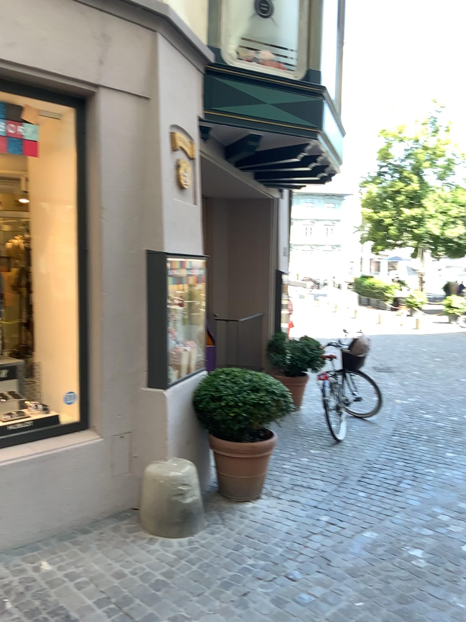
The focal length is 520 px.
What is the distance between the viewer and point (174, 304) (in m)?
4.05

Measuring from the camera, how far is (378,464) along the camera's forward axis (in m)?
4.79

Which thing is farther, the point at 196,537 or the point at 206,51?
the point at 206,51

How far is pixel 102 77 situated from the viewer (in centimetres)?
329

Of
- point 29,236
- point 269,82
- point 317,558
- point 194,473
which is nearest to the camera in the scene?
point 317,558

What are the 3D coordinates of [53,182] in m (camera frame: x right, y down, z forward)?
(-1.28, -0.90, 3.66)

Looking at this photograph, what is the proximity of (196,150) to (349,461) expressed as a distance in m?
3.12

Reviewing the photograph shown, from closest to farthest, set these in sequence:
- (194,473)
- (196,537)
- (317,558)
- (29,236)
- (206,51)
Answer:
(317,558)
(196,537)
(194,473)
(29,236)
(206,51)

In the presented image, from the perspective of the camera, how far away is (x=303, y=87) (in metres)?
4.82

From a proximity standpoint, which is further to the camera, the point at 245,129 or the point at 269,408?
the point at 245,129

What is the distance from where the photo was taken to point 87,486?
137 inches

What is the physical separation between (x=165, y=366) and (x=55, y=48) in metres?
2.14

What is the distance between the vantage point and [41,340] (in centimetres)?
399

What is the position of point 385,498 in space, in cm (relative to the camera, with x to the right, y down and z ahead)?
(120, 150, 411)

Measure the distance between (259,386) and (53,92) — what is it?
2.49m

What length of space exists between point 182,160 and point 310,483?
2831 millimetres

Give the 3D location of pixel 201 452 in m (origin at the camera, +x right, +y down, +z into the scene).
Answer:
(-0.26, 1.15, 4.18)

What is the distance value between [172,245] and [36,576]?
224cm

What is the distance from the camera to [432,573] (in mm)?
3066

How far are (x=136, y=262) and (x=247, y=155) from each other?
6.43ft

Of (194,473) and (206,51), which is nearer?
(194,473)

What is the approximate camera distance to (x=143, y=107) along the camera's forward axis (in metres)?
3.53

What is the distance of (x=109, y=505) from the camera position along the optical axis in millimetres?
3596
